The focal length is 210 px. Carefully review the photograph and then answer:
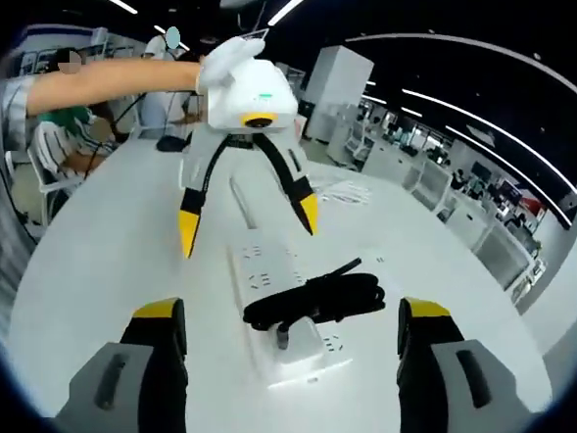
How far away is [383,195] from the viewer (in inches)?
27.81

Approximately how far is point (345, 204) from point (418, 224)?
297mm

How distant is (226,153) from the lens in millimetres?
583

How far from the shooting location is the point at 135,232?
0.806 feet

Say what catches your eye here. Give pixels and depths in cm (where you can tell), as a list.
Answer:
- black cable [318, 297]
- power strip [275, 282]: 22.8 cm
- seated person [70, 126]

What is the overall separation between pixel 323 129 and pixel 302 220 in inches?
181.27

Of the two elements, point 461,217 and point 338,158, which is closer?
point 461,217

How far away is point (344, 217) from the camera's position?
1.533 ft

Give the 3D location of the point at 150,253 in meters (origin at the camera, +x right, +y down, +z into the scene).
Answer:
(-0.185, 0.050, 0.230)

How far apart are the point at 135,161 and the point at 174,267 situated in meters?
0.351

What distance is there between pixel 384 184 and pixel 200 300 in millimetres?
863

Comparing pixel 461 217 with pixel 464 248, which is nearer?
pixel 464 248

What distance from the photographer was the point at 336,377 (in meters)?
0.171

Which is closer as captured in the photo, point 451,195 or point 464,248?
point 464,248

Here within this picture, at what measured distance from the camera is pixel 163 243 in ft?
0.826

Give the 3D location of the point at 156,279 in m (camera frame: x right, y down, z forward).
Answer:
(-0.159, 0.077, 0.205)

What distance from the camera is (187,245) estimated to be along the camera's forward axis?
195 millimetres

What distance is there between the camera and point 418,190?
2.076 metres
